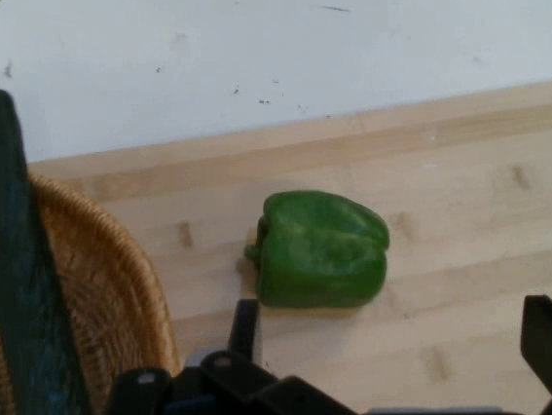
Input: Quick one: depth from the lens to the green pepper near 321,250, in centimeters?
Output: 33.8
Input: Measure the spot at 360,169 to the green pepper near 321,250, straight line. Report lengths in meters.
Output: 0.119
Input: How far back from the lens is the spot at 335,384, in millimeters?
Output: 368
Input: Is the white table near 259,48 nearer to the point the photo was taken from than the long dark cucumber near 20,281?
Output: no
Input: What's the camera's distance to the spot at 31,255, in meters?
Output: 0.315
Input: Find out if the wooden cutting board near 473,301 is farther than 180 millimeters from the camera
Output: yes
